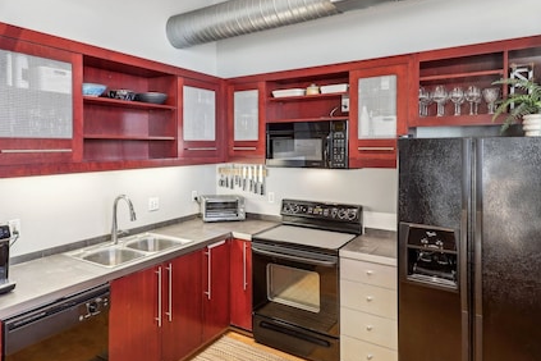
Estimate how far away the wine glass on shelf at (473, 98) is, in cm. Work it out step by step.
Endpoints: (473, 85), (473, 115)
Real span ≈ 20.2 cm
Span in pixels = 115 − 85 = 30 px
Focal length ≈ 370 px
Depth = focal length × real span ÷ span in pixels = 370 × 20.2 ÷ 30 = 249.1 cm
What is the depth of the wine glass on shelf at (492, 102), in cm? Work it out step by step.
Endpoints: (492, 87), (492, 114)
Real span ≈ 18.1 cm
Span in pixels = 114 − 87 = 27 px
Depth = focal length × real span ÷ span in pixels = 370 × 18.1 ÷ 27 = 248.0 cm
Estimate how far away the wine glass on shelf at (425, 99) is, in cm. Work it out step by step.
Endpoints: (424, 87), (424, 117)
Real span ≈ 22.0 cm
Span in pixels = 117 − 87 = 30 px
Depth = focal length × real span ÷ span in pixels = 370 × 22.0 ÷ 30 = 271.3 cm
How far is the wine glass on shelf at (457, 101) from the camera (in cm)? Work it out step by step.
Endpoints: (454, 87), (460, 115)
Real span ≈ 20.0 cm
Span in pixels = √((460 − 454)² + (115 − 87)²) = 29 px
Depth = focal length × real span ÷ span in pixels = 370 × 20.0 ÷ 29 = 255.2 cm
